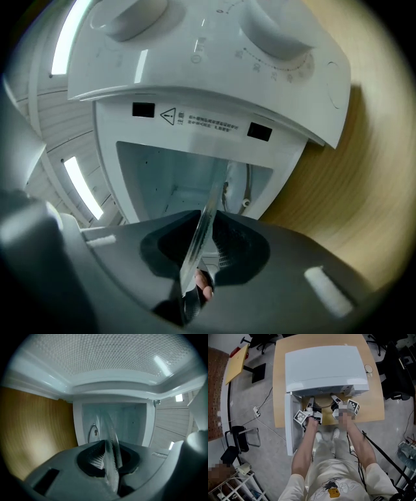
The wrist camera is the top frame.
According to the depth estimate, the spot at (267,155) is 0.084 meters from the camera.
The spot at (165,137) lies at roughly 0.076 meters from the camera.
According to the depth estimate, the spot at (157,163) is 0.257 meters from the camera.
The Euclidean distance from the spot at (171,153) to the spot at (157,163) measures 0.081 meters.
